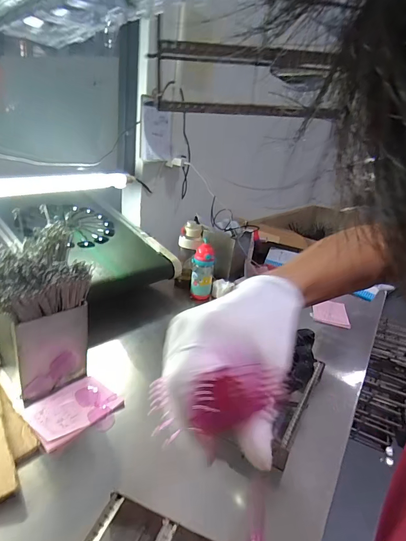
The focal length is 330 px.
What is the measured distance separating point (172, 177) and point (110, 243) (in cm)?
41.2

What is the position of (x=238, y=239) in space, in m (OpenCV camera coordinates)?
(0.151, -0.131, 1.391)

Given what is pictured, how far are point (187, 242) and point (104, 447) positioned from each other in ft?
2.443

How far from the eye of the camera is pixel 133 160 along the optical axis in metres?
1.255

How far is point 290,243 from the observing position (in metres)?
1.684

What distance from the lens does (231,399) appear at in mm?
210

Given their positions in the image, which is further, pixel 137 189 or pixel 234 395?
pixel 137 189

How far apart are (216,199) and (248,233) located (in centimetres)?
21.1

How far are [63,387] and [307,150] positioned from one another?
124.1 cm

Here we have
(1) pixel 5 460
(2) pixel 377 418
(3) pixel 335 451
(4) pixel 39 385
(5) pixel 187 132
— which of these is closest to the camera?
(1) pixel 5 460

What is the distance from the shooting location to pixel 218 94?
57.4 cm

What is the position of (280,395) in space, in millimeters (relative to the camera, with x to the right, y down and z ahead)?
(52, 83, 220)

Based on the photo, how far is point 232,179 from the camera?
1.545 metres

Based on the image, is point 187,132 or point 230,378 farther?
point 187,132

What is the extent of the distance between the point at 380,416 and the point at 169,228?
55.97 inches

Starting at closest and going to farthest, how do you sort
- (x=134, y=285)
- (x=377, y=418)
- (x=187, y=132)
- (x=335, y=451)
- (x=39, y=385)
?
(x=39, y=385), (x=335, y=451), (x=134, y=285), (x=187, y=132), (x=377, y=418)

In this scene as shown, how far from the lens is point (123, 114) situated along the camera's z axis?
3.568 ft

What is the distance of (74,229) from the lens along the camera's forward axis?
47.06 inches

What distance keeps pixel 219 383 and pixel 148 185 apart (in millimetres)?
1230

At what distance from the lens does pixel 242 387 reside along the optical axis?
0.217 metres

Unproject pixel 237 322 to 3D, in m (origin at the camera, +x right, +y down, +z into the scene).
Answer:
(0.024, 0.036, 0.228)

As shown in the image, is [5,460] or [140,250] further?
[140,250]

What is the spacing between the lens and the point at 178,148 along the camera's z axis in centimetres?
131.3
